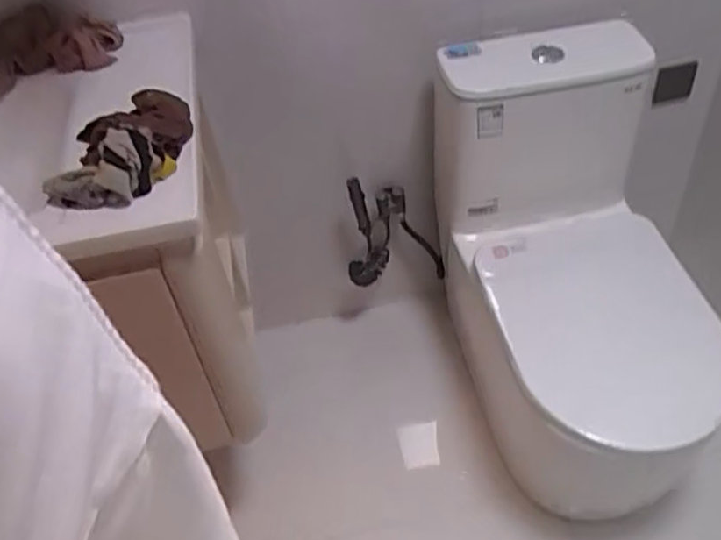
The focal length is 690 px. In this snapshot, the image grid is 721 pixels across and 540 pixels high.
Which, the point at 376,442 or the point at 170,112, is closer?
the point at 170,112

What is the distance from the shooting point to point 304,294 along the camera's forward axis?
1709 millimetres

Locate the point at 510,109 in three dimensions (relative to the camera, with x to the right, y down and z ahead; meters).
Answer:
(0.268, -0.288, 1.217)

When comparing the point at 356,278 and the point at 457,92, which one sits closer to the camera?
the point at 457,92

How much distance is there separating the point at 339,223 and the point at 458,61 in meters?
0.454

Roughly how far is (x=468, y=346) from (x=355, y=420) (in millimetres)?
405

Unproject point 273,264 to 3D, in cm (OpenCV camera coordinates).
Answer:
(-21.0, -1.5, 168.8)

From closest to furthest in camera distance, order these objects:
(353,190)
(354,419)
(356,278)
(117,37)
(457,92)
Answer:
1. (117,37)
2. (457,92)
3. (353,190)
4. (356,278)
5. (354,419)

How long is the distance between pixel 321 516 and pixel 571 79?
1.010 metres

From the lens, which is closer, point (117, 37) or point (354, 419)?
point (117, 37)

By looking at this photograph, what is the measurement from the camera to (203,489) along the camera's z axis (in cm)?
21.0

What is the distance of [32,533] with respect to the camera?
0.149 meters

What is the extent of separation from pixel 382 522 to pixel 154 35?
1.041 metres

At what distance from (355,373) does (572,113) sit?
2.815 ft

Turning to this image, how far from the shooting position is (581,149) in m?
1.359

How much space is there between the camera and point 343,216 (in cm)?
149.3

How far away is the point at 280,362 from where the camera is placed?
1.800 metres

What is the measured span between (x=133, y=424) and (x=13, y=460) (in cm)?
3.8

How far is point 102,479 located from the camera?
0.556 feet

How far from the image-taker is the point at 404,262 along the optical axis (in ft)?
5.166

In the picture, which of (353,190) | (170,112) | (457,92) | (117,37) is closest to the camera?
(170,112)

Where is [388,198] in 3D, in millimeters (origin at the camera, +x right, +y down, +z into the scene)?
(60, -153, 1470)

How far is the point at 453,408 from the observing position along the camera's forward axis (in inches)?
67.47
